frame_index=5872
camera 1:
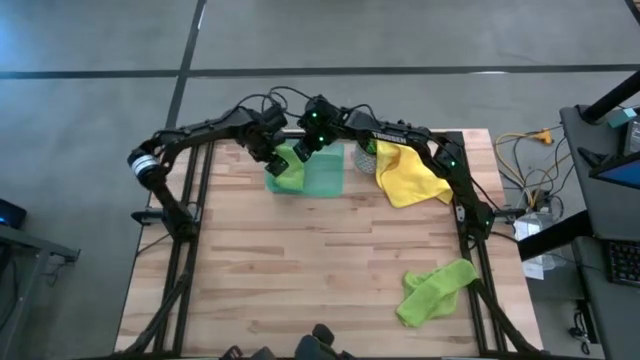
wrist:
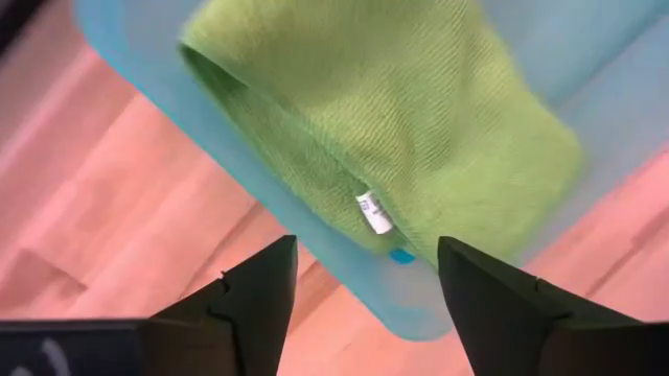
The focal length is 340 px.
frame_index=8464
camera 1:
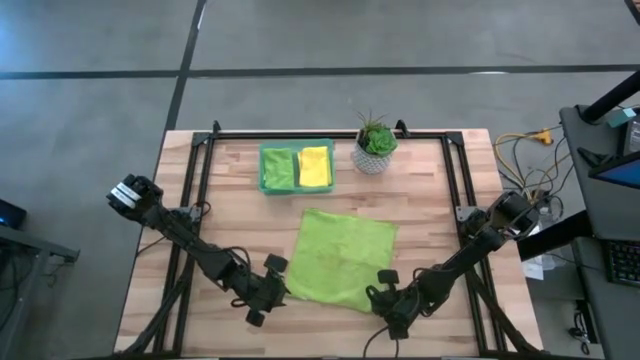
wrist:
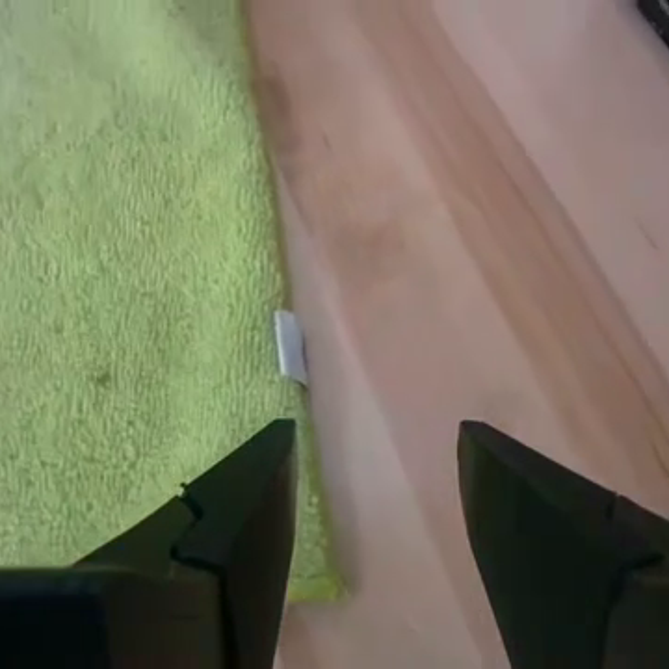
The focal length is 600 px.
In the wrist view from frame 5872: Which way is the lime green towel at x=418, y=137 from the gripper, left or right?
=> Right
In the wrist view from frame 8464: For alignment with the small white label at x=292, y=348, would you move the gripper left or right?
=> Left
